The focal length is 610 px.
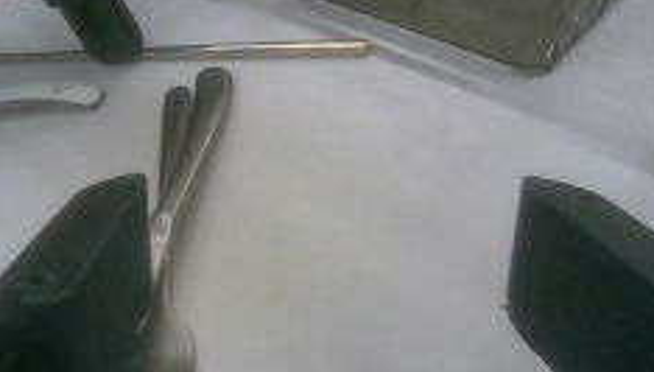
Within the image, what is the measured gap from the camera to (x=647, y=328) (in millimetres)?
74

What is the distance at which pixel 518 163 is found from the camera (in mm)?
243

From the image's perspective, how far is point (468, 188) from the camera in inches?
9.31

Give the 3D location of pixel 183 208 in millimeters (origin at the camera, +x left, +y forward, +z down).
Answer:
(58, 241, 9)

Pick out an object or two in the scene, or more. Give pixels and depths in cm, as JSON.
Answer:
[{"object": "fork", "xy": [166, 311], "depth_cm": 20.7}]

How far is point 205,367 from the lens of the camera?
0.196 meters

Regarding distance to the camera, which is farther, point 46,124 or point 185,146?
point 46,124

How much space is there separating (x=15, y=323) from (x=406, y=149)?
20.3cm

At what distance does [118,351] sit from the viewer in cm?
8.3

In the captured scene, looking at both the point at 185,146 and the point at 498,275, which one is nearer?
the point at 498,275

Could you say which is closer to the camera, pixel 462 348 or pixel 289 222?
pixel 462 348

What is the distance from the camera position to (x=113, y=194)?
9.0 cm

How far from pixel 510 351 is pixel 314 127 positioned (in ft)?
0.408

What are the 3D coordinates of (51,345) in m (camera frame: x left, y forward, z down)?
(0.031, 0.066, 0.018)

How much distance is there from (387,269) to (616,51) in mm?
156

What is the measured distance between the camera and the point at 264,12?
0.336 meters

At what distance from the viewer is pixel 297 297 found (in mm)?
211

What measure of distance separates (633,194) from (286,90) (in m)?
0.150
